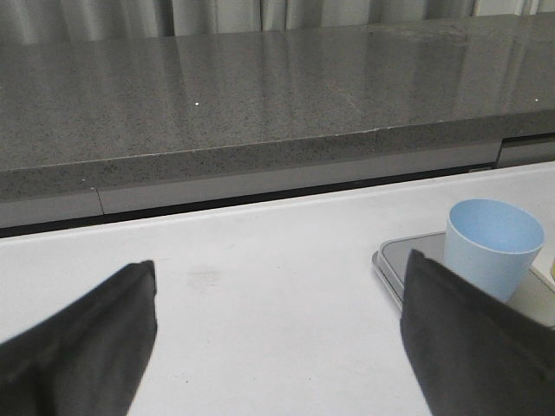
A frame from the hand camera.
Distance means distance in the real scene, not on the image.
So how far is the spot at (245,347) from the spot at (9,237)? 0.362 m
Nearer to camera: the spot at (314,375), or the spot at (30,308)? the spot at (314,375)
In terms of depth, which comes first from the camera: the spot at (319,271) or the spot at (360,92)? the spot at (319,271)
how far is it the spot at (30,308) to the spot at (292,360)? 0.278 m
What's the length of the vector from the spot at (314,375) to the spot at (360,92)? 0.462 m
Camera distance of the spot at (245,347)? 0.401 m
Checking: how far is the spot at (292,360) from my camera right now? 0.390 m
